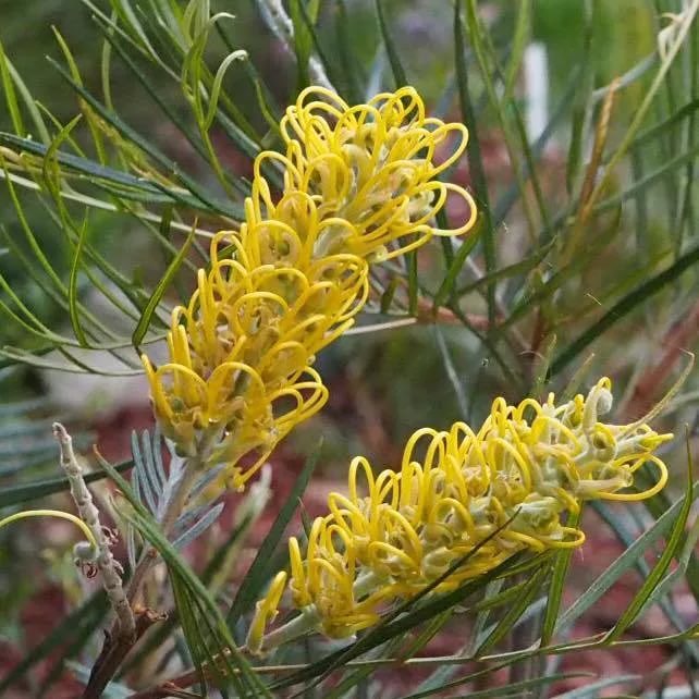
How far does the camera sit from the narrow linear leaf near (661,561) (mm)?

418 mm.

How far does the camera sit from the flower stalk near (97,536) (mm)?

410 mm.

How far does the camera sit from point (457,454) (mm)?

404 mm.

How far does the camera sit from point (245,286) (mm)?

399 mm.

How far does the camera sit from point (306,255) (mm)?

400 mm.

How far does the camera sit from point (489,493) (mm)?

397 mm.

